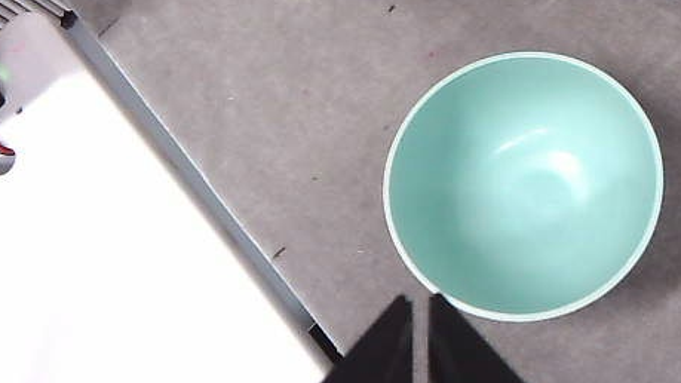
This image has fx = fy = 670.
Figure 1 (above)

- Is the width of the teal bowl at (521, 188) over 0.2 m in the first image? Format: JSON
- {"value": false}
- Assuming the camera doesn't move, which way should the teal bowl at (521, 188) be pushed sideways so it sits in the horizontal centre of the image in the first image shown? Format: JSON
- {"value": "left"}
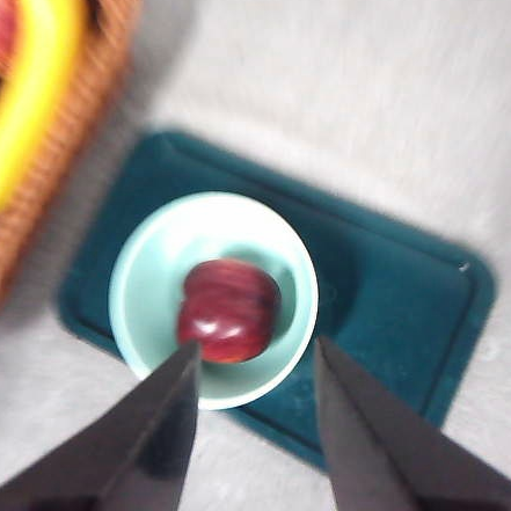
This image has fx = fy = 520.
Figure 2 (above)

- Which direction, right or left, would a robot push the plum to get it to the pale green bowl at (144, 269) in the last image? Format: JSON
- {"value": "left"}
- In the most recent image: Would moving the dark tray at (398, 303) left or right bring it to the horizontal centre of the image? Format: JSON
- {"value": "left"}
